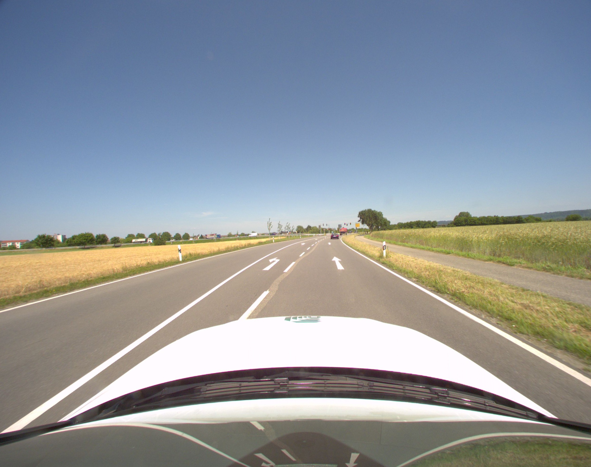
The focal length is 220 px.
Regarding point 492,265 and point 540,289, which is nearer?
point 540,289

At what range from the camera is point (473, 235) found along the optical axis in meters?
15.0

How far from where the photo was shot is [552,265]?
7.84 meters

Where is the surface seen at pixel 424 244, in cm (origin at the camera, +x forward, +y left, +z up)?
(2098, -1181, -118)

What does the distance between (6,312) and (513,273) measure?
13699 millimetres

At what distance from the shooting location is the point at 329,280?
22.9 feet

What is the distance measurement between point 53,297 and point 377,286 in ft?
27.6

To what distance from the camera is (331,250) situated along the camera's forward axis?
60.8ft

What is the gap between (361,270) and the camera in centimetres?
854

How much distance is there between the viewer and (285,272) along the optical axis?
8.42 m

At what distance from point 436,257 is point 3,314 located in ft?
52.6

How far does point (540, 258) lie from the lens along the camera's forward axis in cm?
1000

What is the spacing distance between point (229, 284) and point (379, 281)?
4.52m

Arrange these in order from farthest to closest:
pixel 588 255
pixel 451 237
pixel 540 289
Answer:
pixel 451 237, pixel 588 255, pixel 540 289

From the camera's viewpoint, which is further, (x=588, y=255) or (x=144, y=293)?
(x=588, y=255)

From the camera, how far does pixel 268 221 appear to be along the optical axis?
61.6 m

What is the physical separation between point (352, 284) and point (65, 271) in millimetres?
19260

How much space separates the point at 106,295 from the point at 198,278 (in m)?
2.45

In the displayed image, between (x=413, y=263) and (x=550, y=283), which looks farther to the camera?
(x=413, y=263)

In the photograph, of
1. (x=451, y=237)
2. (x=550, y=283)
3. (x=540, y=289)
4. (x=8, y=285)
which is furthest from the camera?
(x=451, y=237)

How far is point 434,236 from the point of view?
19639mm

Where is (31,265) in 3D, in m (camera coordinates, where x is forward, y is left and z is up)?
(21.77, 26.37, -3.28)

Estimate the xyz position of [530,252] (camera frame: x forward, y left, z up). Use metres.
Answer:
(10.48, -10.96, -0.98)
